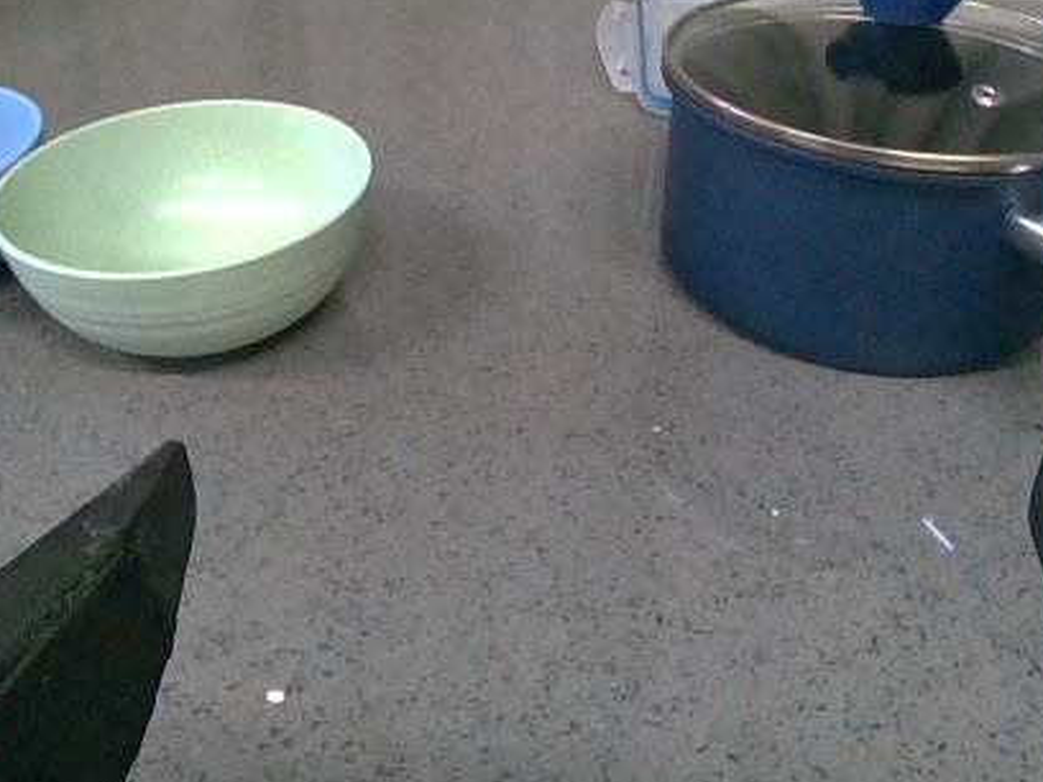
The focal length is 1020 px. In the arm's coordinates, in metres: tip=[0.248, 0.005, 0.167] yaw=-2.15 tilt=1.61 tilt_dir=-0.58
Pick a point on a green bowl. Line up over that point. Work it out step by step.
Green bowl: at (177, 231)
Spot straight below the gripper: below the picture
Gap right in the picture ≈ -0.154 m
Gap up in the picture ≈ 0.302 m
Picture right, in the arm's axes = (cos(yaw), sin(yaw)) = (cos(-2.15), sin(-2.15)) = (-0.547, -0.837)
Picture up, in the arm's axes = (-sin(yaw), cos(yaw)) = (0.837, -0.547)
Move = gap right × picture right + gap up × picture up = -0.154 × (-0.547, -0.837) + 0.302 × (0.837, -0.547) = (0.337, -0.036) m
Target = tip + move = (0.248, 0.005) + (0.337, -0.036) = (0.585, -0.031) m
Distance to move = √(0.337² + (-0.036)²) = 0.339 m
Lined up before the move (within 0.02 m)? 0.339 ≥ 0.02, so no
